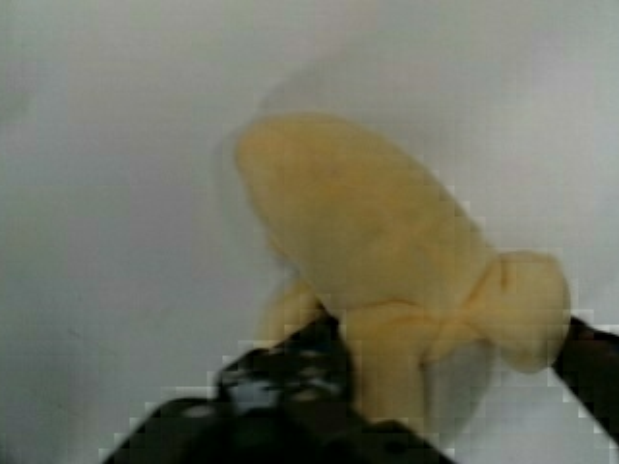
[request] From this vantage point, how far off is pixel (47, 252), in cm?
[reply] 17.9 centimetres
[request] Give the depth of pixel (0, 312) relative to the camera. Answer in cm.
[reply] 18.1 centimetres
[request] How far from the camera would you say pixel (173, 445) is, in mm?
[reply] 94 millimetres
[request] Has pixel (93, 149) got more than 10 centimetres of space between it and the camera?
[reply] yes
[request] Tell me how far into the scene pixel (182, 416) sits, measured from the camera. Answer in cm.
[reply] 10.1 centimetres
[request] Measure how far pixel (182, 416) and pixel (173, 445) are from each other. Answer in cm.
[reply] 0.8 centimetres
